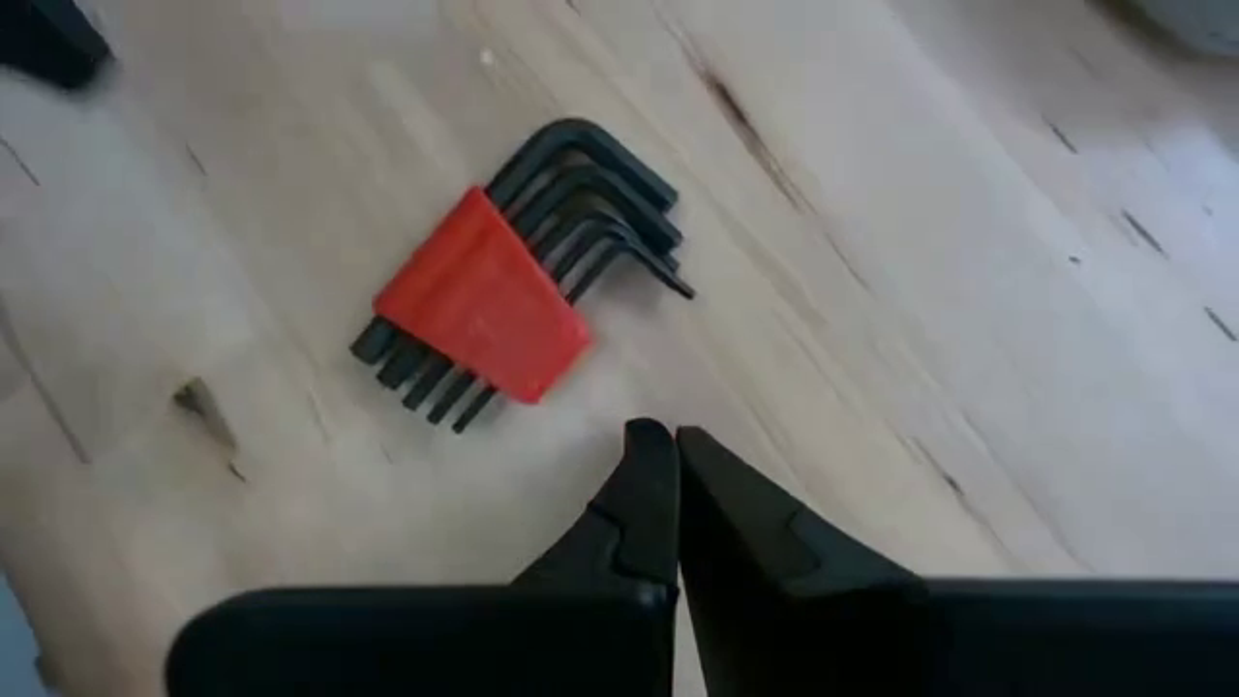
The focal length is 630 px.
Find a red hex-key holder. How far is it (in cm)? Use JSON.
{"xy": [475, 320], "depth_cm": 11.1}
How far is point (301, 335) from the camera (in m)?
0.122
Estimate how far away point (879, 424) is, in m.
0.109
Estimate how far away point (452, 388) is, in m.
0.115
